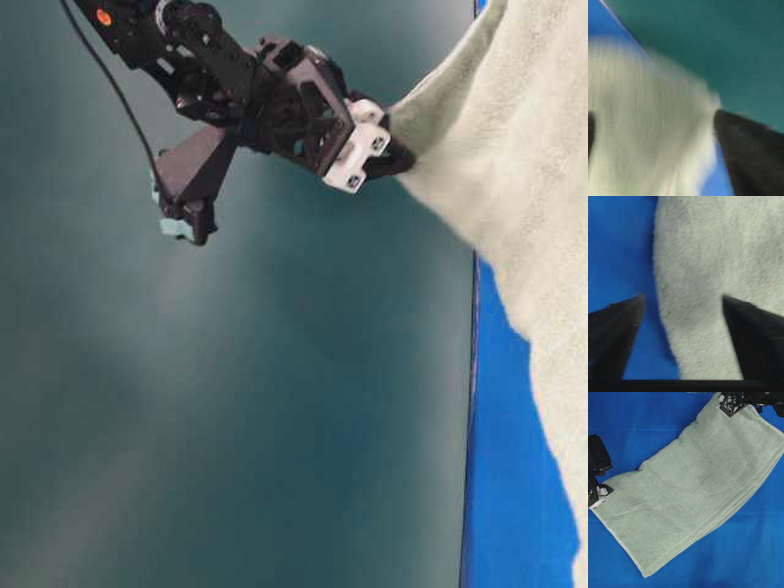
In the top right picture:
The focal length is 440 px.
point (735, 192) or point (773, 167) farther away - point (735, 192)
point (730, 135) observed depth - 13 cm
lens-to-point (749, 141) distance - 12 cm
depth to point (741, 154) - 12 cm
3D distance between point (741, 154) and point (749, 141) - 1 cm
